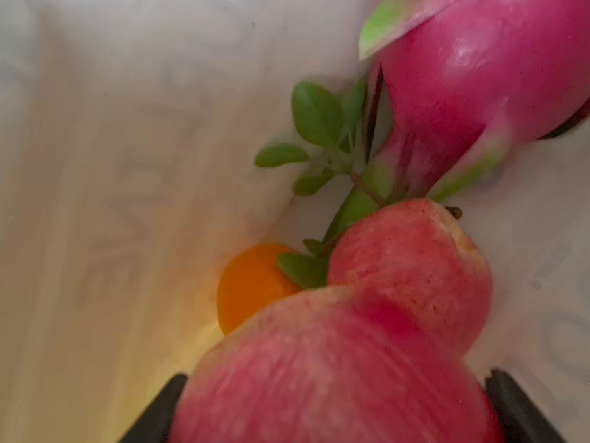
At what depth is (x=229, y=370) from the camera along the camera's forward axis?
0.085m

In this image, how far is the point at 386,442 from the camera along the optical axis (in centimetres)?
7.4

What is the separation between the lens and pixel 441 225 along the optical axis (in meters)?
0.139

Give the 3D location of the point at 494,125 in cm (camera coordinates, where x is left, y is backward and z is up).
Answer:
(-6.8, -14.1, 3.1)

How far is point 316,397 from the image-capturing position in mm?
77

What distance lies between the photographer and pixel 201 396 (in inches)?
3.36

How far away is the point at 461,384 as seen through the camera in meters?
0.084

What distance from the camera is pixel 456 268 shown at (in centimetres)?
13.8

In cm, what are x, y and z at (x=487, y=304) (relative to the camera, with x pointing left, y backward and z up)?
(-6.5, -14.8, -2.5)

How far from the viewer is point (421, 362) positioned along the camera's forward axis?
82 millimetres

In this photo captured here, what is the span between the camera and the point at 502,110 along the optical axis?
136mm

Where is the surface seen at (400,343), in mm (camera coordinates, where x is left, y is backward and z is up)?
(-20, -84, -20)
